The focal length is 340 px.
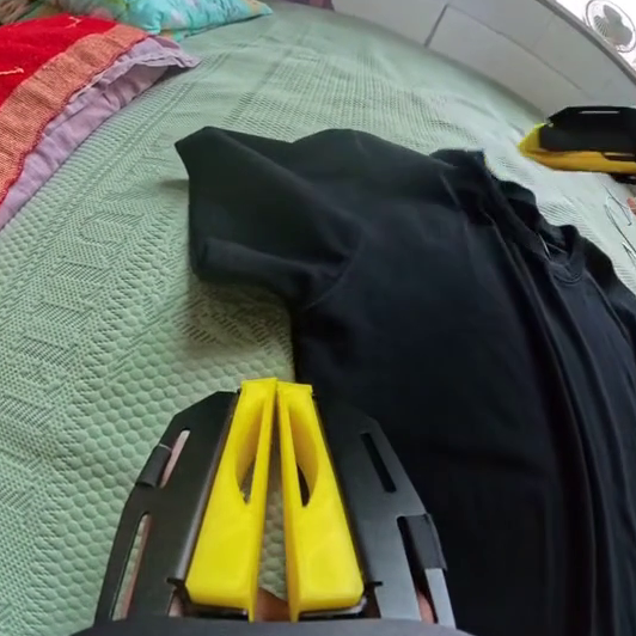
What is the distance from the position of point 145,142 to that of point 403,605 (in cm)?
39.8

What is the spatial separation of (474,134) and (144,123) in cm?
52.1

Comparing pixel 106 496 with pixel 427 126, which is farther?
pixel 427 126

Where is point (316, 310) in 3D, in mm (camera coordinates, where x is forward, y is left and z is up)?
(229, 1, 6)

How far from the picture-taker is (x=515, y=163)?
54.0 cm

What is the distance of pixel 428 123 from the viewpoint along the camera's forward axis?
0.498 metres

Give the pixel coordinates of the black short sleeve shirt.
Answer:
(468,348)

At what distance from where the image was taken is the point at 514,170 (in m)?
0.511

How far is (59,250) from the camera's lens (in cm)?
20.6

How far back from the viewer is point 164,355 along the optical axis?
184 millimetres

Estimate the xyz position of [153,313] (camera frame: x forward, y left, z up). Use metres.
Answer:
(0.197, 0.102, 0.006)

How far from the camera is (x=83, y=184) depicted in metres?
0.249

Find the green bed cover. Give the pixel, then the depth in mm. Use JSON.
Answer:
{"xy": [97, 348], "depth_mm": 175}

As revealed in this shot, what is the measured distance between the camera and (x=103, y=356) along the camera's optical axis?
174 mm

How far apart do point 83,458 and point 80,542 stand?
47 millimetres

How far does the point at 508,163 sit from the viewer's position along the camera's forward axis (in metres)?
0.520

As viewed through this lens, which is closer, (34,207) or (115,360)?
(115,360)

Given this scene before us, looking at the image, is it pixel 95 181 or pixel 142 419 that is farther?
pixel 95 181
